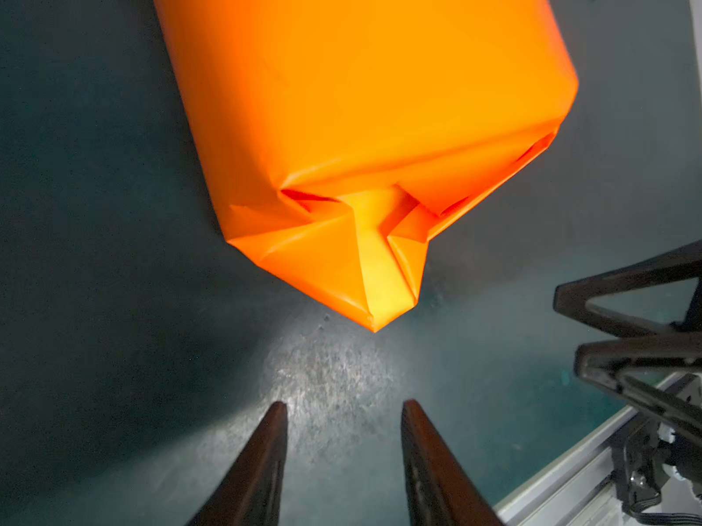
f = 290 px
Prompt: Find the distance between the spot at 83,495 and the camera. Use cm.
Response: ~10.7cm

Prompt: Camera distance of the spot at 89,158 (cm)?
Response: ~10.9cm

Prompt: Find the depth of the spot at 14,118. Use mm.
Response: ~99mm

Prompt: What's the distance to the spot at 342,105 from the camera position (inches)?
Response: ~2.9in

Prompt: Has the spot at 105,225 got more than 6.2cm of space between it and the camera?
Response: Yes

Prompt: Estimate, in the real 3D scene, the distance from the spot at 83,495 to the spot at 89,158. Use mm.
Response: ~117mm

